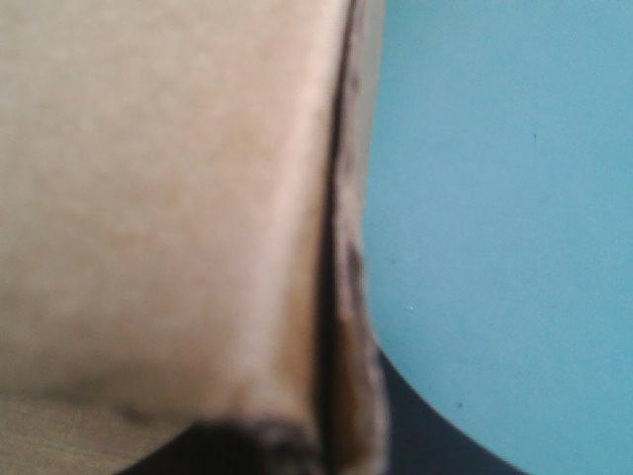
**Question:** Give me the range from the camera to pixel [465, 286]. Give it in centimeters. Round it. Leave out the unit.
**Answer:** 29

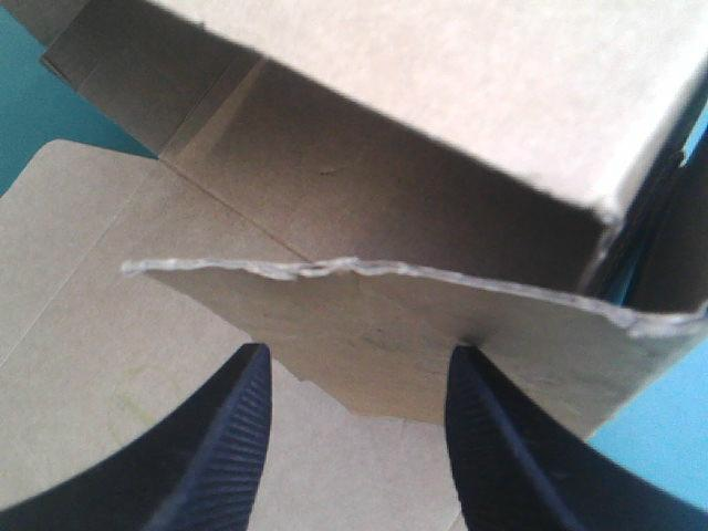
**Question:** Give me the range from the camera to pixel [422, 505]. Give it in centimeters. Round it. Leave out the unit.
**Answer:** 25

